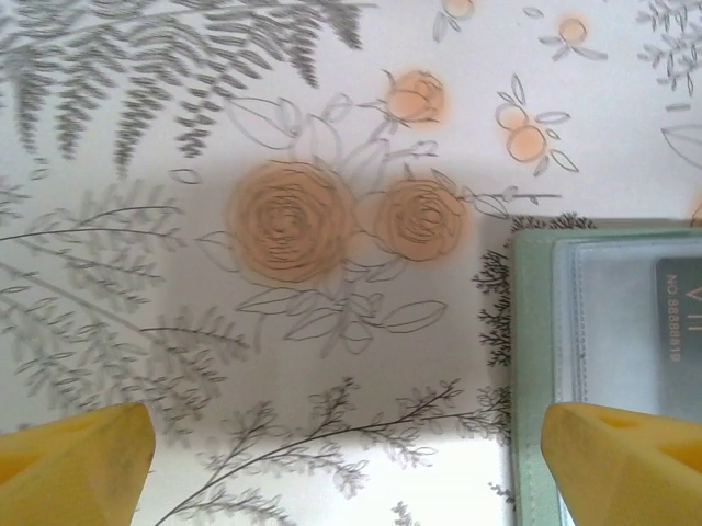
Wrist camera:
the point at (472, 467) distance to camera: 12.9 centimetres
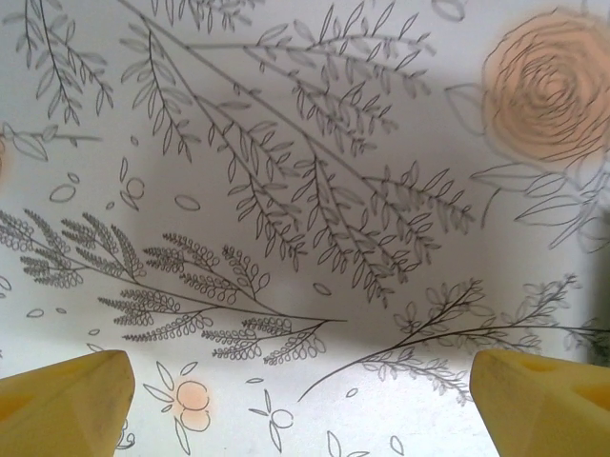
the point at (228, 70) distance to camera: 10.5 centimetres
